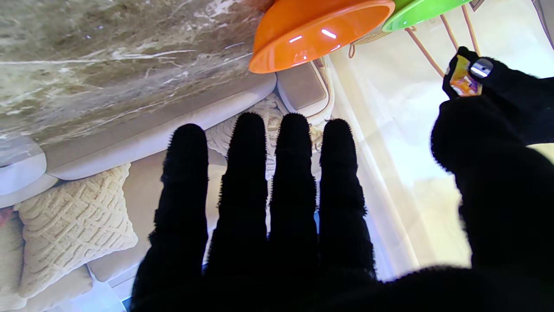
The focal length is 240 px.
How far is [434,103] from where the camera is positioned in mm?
609

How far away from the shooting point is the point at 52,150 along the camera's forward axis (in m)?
0.471

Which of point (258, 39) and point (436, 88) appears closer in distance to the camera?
point (258, 39)

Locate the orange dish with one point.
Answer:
(312,35)

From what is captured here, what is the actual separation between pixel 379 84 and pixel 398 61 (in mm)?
92

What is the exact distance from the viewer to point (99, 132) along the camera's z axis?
0.485 meters

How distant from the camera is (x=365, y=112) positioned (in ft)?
1.856

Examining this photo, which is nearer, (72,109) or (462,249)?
(72,109)

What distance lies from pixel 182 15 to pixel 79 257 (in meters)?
0.502

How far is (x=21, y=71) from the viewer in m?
0.185

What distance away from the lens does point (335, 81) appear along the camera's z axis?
0.561 meters

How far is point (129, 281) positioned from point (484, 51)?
1051 millimetres

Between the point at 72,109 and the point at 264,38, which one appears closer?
the point at 264,38

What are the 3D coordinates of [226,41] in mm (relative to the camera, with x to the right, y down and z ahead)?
(-61, -131, 276)

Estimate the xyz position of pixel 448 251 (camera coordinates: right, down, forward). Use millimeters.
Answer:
(403, 233, 555)

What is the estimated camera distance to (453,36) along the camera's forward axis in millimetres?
649

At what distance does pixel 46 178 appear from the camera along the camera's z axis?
0.473 metres

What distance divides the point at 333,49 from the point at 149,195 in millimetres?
455
